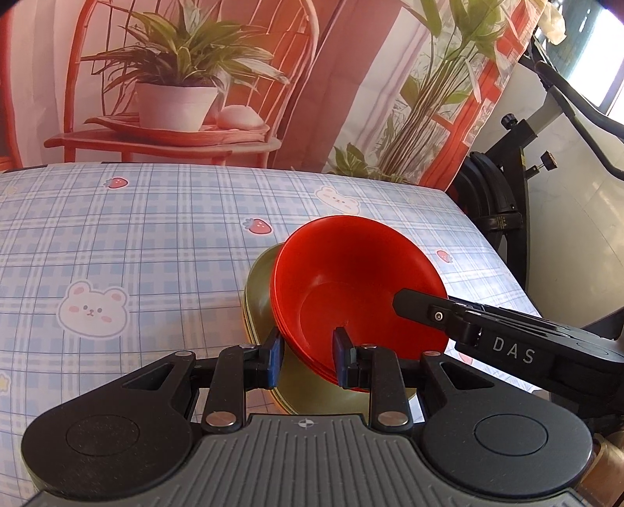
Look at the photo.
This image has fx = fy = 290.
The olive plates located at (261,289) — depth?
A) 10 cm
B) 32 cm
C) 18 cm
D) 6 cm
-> C) 18 cm
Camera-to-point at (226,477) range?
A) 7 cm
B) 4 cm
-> B) 4 cm
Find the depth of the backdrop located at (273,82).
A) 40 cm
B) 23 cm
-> A) 40 cm
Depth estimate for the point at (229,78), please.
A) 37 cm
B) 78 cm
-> A) 37 cm
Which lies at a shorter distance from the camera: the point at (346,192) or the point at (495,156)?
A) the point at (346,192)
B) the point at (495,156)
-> A) the point at (346,192)
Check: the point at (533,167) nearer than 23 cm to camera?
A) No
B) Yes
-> A) No
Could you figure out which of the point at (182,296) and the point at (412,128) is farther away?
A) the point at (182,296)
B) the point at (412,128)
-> B) the point at (412,128)
